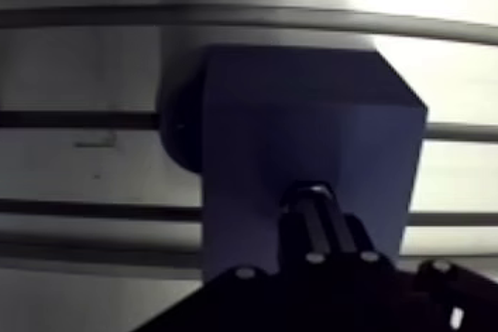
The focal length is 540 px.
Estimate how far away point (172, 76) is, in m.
0.239
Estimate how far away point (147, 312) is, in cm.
29.1
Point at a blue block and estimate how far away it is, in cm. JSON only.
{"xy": [312, 109], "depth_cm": 17.0}
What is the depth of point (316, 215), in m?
0.163
